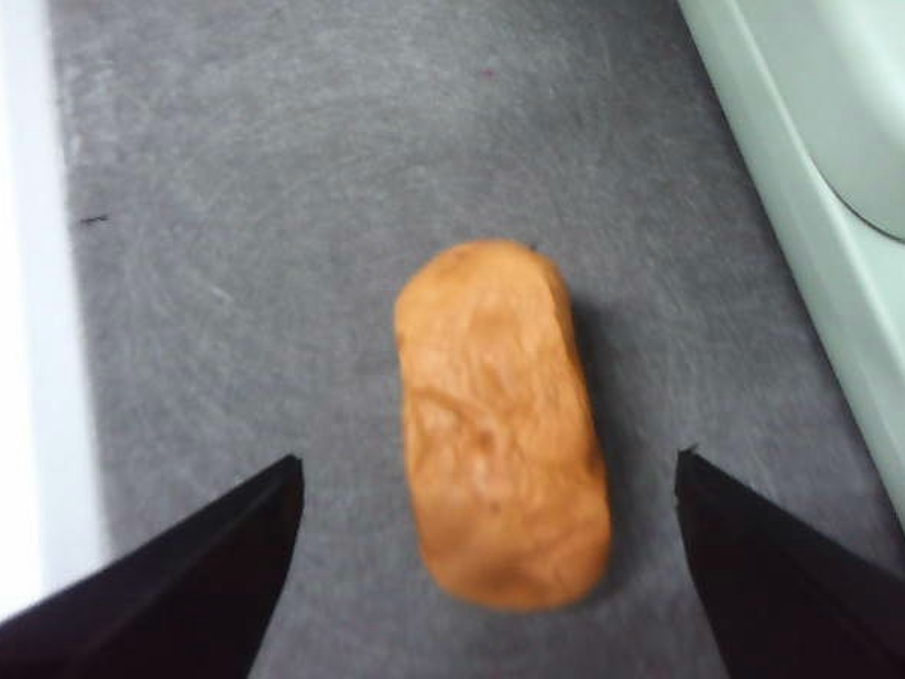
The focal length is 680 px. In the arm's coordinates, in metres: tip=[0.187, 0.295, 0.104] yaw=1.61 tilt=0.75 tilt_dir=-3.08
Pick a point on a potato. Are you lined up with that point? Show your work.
Potato: pixel (500, 423)
Where the gripper would land if it went straight down: (493, 502)
Offset right in the picture: about 0.002 m
Offset up in the picture: about 0.019 m
Picture right, in the arm's axes = (cos(yaw), sin(yaw)) = (cos(1.61), sin(1.61)) = (-0.039, 0.999)
Picture up, in the arm's axes = (-sin(yaw), cos(yaw)) = (-0.999, -0.039)
Move = offset right * picture right + offset up * picture up = 0.002 * (-0.039, 0.999) + 0.019 * (-0.999, -0.039) = (-0.019, 0.001) m
Goal = tip + move = (0.187, 0.295) + (-0.019, 0.001) = (0.168, 0.296) m
Length of the move = sqrt((-0.019)^2 + 0.001^2) = 0.019 m
Lined up (within 0.02 m)? 0.019 < 0.02, so yes
